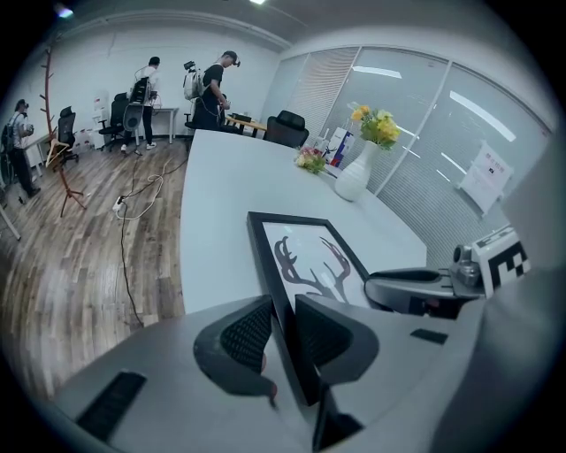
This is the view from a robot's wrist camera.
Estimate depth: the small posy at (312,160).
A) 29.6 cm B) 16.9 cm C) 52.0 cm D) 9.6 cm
C
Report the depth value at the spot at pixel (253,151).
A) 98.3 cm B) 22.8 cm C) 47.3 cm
C
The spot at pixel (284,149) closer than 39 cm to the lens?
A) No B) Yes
A
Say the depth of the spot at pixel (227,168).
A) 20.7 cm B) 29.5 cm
B
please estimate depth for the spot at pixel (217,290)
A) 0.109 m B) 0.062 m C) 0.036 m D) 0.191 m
A
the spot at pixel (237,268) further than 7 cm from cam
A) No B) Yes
B
